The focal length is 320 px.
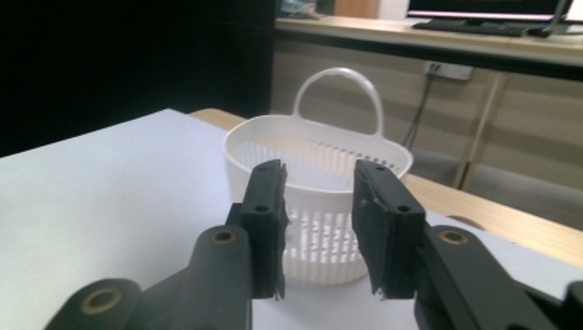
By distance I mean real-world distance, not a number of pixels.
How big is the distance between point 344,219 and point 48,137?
120.6 centimetres

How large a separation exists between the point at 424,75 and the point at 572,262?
1.11 meters

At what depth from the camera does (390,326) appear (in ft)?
0.76

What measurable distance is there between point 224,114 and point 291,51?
110.2cm

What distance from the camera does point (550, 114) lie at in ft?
3.67

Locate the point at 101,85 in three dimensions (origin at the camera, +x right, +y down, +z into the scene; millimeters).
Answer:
(-718, -301, 1192)

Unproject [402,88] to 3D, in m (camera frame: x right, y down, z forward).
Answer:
(0.479, -0.331, 1.370)

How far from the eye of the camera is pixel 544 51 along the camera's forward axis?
40.22 inches

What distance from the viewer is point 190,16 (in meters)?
1.43

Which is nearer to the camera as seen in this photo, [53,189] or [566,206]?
[53,189]

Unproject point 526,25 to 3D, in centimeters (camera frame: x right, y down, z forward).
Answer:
(97.7, -58.0, 131.4)

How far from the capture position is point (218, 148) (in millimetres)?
488

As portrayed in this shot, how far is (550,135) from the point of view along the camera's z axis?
114.3cm

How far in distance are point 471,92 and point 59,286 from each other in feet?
4.50

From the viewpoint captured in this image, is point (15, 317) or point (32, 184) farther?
point (32, 184)

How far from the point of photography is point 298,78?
5.573ft

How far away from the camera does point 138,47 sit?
4.258ft

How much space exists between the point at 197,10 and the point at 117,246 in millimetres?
1379

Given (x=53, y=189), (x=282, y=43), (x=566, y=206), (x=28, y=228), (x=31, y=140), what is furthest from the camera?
(x=282, y=43)

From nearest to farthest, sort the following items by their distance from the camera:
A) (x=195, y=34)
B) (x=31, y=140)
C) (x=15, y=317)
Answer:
(x=15, y=317) < (x=31, y=140) < (x=195, y=34)

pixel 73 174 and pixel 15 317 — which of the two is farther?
pixel 73 174

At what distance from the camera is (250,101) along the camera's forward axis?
157.8 centimetres

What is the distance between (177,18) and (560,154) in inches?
64.65
